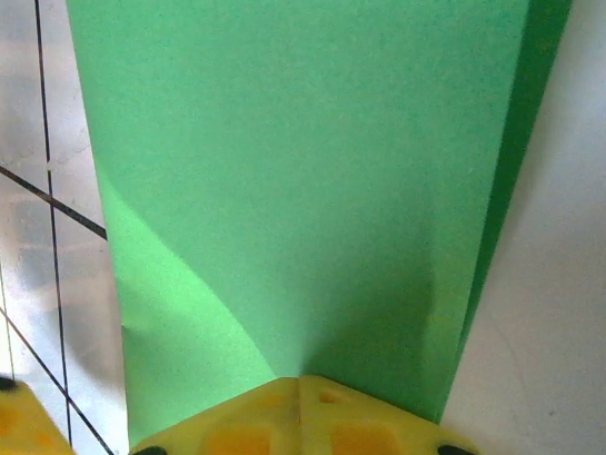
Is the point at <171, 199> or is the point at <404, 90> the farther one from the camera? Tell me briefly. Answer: Farther: the point at <171, 199>
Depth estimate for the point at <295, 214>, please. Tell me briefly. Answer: Estimated at 8.2 cm.
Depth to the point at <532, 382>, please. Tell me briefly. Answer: The depth is 6.2 cm.
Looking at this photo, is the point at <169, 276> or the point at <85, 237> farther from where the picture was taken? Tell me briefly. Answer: The farther one is the point at <85, 237>.
